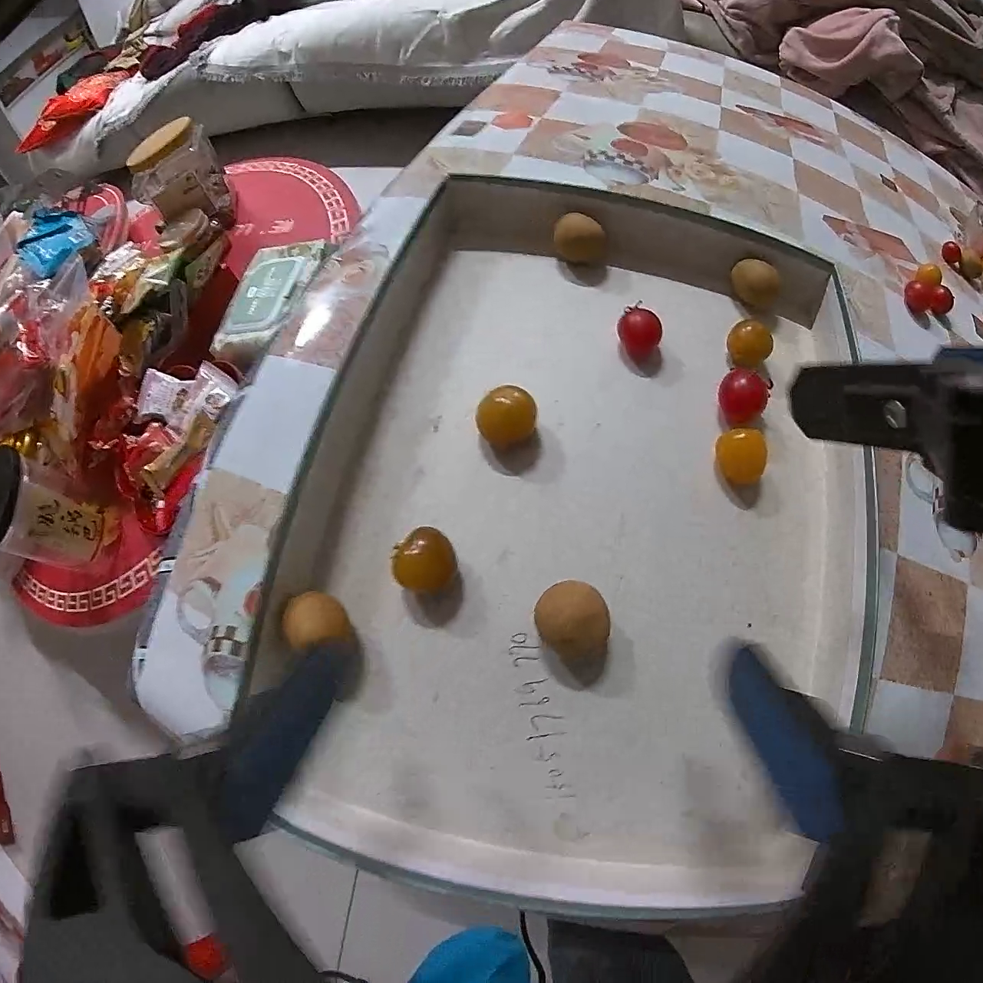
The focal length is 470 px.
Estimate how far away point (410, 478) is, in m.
0.179
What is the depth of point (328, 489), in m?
0.169
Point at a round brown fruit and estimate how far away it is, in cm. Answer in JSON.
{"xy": [422, 562], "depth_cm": 15.0}
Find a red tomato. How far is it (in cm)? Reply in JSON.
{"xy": [742, 392], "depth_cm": 17.6}
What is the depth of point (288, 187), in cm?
50.7
